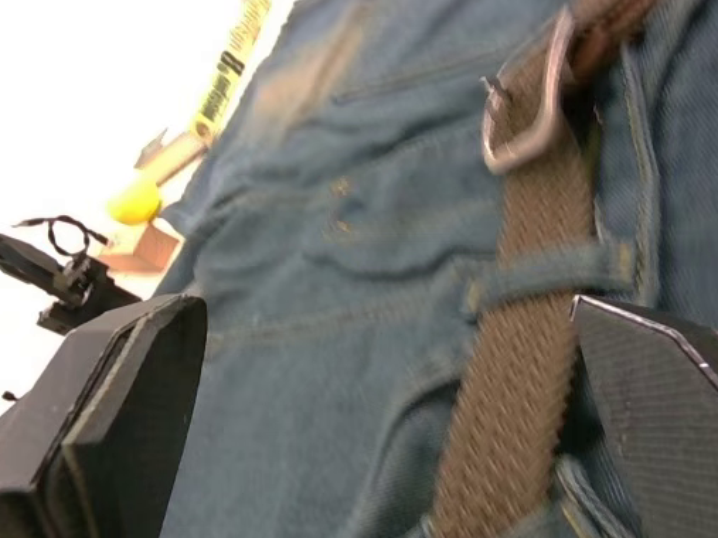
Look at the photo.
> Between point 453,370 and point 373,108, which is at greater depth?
Point 373,108.
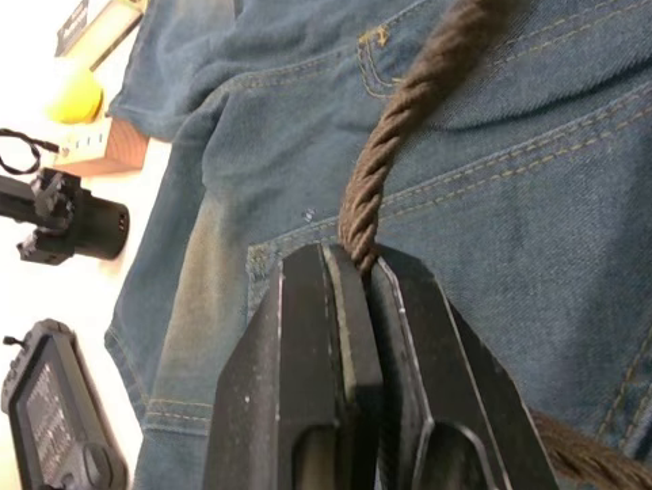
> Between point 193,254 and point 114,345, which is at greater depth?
Point 114,345.
